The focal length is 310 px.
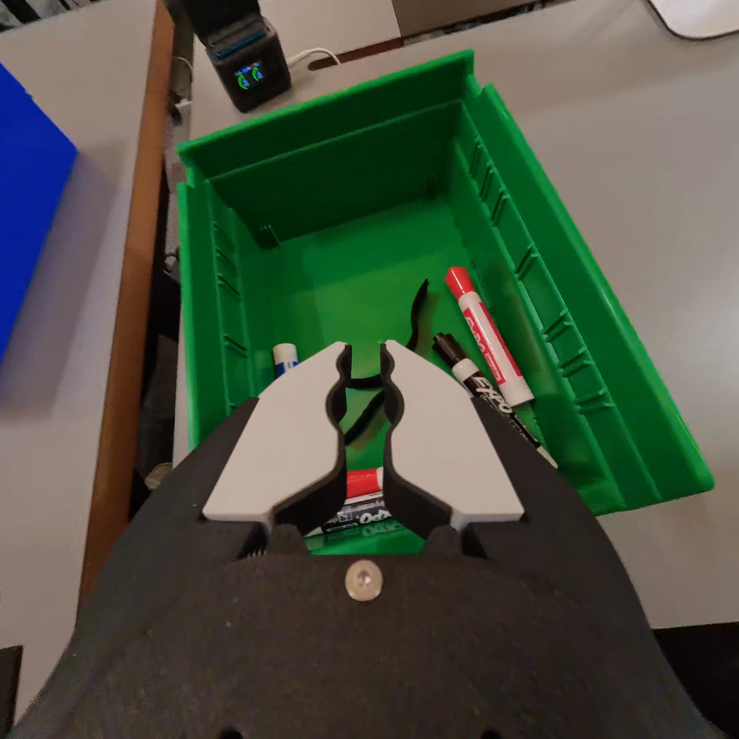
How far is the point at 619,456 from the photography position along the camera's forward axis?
156 mm

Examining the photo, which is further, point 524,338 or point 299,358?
point 299,358

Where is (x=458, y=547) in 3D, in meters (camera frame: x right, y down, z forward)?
(0.017, 0.033, 0.058)

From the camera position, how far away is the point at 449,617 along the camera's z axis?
4.6 centimetres

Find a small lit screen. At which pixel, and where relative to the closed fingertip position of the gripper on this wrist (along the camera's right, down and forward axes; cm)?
(249, 76), offset (-13.0, -31.5, 19.7)

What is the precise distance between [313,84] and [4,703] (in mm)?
585

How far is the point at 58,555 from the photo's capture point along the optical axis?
8.06 inches

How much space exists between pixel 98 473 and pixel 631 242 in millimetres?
451

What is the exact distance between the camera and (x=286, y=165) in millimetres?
242

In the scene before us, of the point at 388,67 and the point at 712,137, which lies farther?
the point at 388,67

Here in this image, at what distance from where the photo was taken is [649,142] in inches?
11.16

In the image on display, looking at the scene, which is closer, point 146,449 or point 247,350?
point 247,350

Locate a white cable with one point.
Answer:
(311, 51)

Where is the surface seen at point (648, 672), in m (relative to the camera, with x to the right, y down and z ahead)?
(0.040, 0.043, 0.044)

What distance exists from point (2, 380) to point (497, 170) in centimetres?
41.2

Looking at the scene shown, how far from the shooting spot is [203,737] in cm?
3.6

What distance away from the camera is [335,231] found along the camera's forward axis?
301mm

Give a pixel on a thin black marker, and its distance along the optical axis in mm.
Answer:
(480,383), 221 mm

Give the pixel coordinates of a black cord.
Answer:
(415, 312)

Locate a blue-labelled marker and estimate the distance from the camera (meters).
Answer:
(285,358), 0.249 meters

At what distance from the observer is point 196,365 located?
16.7 centimetres

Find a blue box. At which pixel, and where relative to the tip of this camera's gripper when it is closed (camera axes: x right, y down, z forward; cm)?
(28, 208), offset (-30.5, -13.6, 13.4)

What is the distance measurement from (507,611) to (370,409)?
0.633 feet
